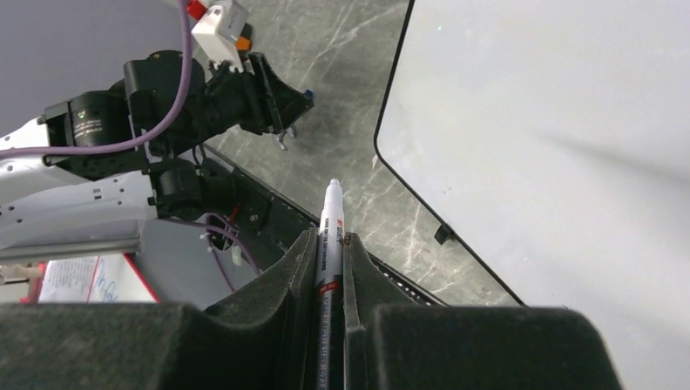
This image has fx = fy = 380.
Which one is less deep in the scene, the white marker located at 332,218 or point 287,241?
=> That would be the white marker located at 332,218.
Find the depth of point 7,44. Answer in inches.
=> The depth is 22.8 in.
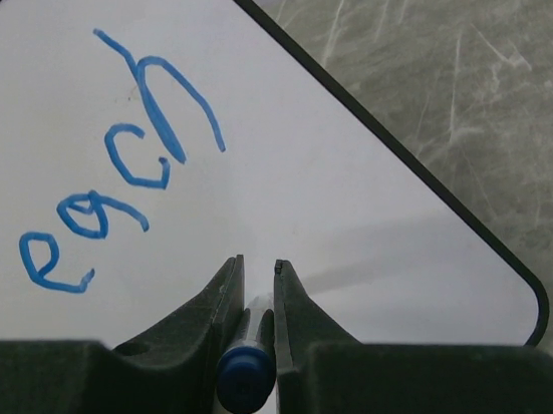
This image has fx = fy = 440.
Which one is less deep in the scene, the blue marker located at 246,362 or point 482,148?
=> That would be the blue marker located at 246,362.
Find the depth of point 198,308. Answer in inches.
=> The depth is 4.0 in.
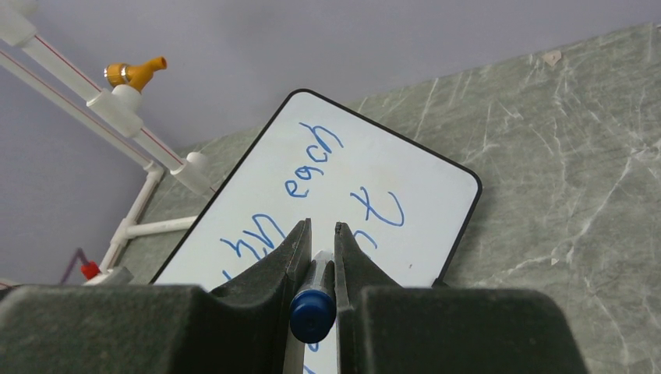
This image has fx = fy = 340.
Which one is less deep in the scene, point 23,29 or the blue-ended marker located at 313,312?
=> That would be the blue-ended marker located at 313,312.
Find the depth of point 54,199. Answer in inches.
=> The depth is 29.6 in.
